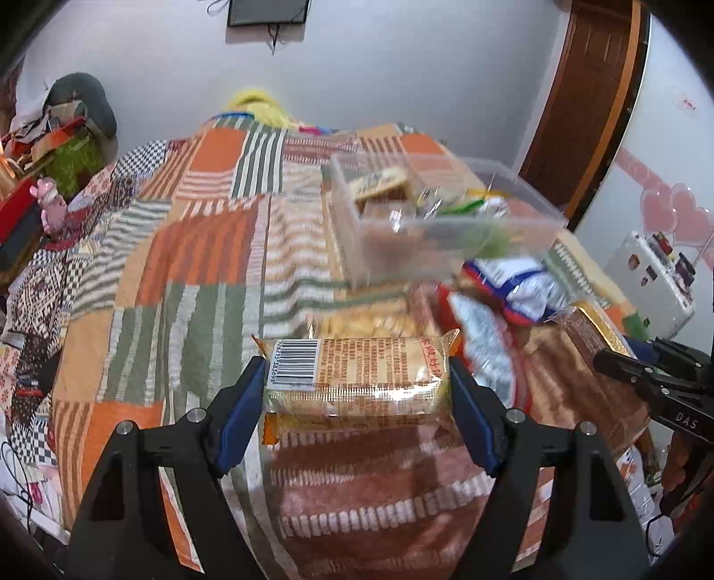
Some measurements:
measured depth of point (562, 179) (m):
1.499
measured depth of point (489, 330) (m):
0.168
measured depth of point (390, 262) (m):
0.241
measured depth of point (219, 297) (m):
0.245
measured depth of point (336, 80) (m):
1.201
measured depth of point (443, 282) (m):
0.262
